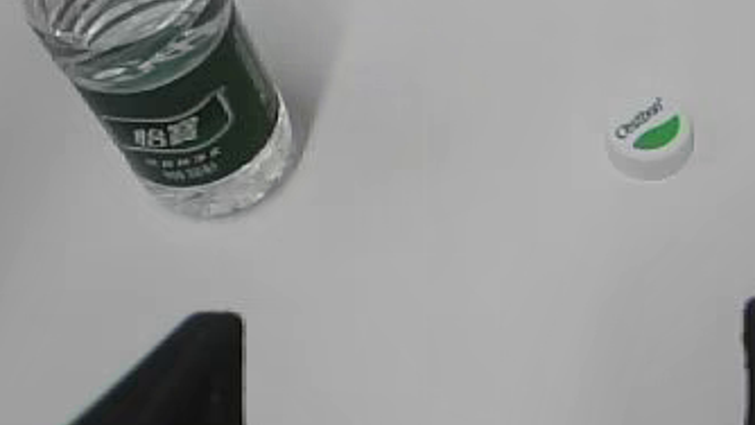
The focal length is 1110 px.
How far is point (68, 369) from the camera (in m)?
0.377
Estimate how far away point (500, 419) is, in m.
0.349
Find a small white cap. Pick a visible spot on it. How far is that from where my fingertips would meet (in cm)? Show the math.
Where the fingertips would meet: at (493, 396), depth ≈ 12.1 cm
Small white cap: at (652, 136), depth ≈ 38.9 cm
Forward = object depth − fingertip depth = 38.9 − 12.1 = 26.8 cm
Right of the fingertips ≈ 5.3 cm
Down from the fingertips ≈ -3.5 cm
Distance = √(forward² + right² + down²) = √(26.8² + 5.3² + (-3.5)²) = 27.5 cm
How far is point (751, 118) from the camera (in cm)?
40.7
